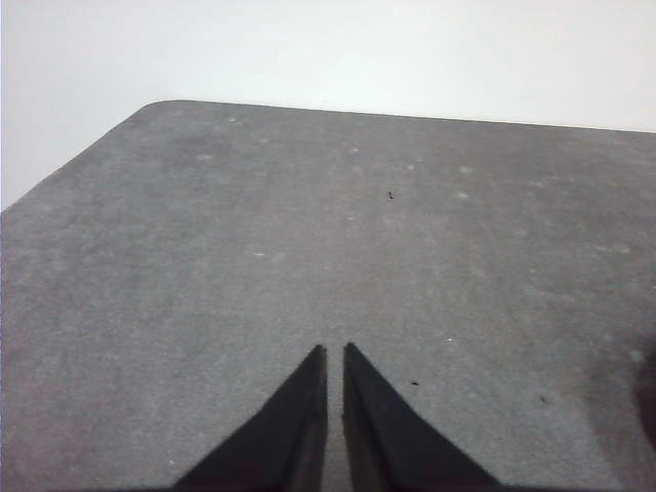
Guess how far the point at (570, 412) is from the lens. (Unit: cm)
26.1 centimetres
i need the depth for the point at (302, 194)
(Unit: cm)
46.6 centimetres
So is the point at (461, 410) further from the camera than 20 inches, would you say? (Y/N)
N
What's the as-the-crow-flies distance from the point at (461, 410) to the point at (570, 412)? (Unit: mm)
61 millimetres
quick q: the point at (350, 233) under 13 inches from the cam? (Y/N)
N
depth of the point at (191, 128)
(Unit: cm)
60.3 centimetres
